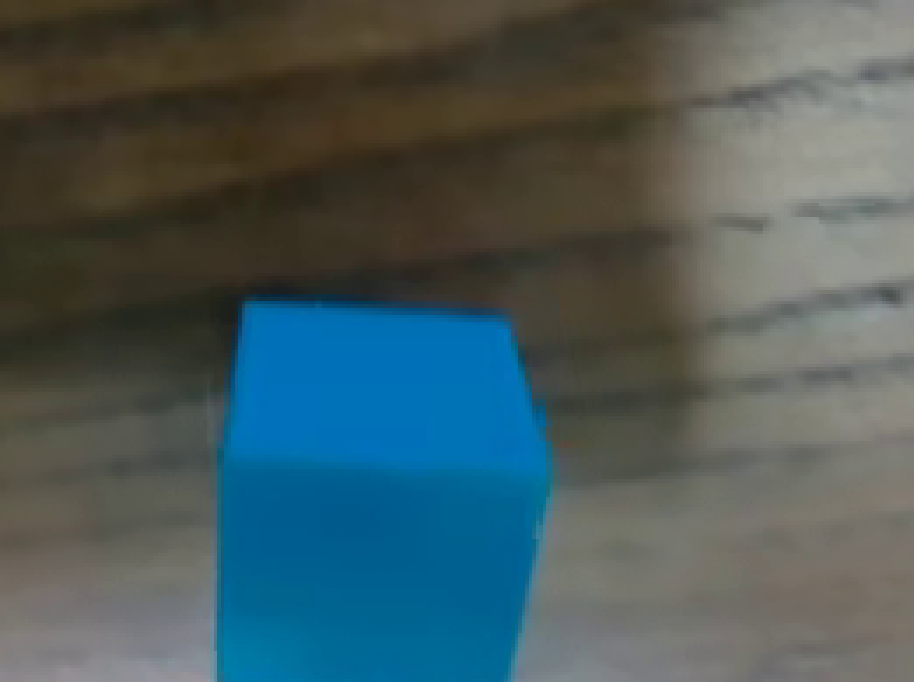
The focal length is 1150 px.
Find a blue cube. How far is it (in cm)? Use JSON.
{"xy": [379, 543], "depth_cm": 9.1}
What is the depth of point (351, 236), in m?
0.106
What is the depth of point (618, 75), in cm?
9.8
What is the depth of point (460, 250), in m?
0.107
